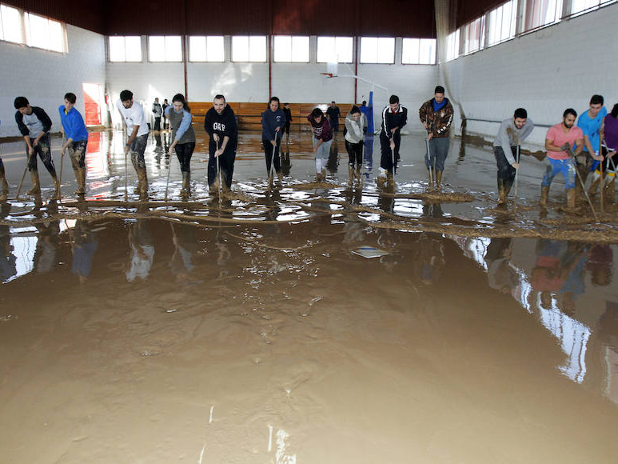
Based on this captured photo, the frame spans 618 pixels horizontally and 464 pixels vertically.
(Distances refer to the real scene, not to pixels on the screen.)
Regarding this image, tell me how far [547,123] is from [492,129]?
218 inches

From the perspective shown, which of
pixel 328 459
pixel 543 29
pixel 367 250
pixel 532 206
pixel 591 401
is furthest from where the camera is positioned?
pixel 543 29

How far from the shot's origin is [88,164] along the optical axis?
1287 cm

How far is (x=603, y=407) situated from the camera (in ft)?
8.34

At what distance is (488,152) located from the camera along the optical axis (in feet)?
61.3

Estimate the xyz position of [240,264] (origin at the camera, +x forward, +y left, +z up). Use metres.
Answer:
(4.72, 0.68, -0.32)

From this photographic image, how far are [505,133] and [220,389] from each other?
6365 mm

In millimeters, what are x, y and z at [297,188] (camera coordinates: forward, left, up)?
(9268, 232, 844)

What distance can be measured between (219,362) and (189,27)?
3142 cm

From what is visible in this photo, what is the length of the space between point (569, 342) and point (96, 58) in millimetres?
33470

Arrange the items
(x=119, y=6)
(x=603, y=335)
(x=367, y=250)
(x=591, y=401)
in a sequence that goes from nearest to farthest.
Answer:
(x=591, y=401), (x=603, y=335), (x=367, y=250), (x=119, y=6)

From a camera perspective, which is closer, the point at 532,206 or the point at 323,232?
the point at 323,232

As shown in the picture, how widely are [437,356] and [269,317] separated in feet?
4.01

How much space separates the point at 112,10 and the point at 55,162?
71.7 ft

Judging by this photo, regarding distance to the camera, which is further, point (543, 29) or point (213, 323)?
point (543, 29)

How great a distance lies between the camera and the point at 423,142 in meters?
22.4

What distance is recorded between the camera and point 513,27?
19656 mm

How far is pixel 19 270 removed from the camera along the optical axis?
4.54m

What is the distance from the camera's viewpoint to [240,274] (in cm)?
444

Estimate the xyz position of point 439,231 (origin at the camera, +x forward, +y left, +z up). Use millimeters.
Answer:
(6116, -1671, 5)

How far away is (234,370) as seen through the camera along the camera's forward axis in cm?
284

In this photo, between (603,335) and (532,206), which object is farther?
(532,206)

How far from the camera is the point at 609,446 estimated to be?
7.45 feet
